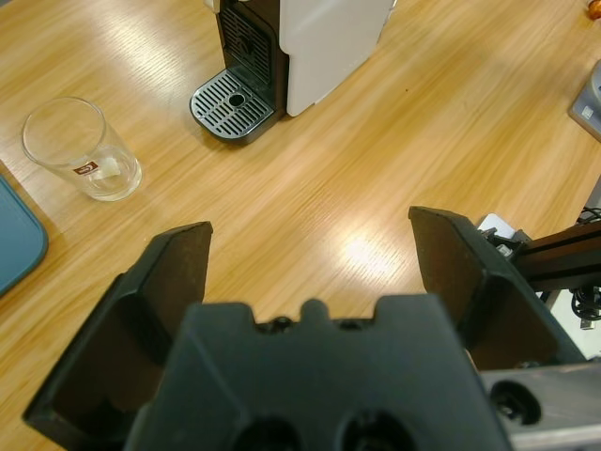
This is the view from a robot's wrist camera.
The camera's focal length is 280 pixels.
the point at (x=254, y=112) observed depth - 33.6 cm
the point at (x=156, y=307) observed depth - 8.0 cm
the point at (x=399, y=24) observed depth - 43.8 cm
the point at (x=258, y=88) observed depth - 32.7 cm
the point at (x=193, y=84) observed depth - 36.3 cm
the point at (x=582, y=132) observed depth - 43.4 cm
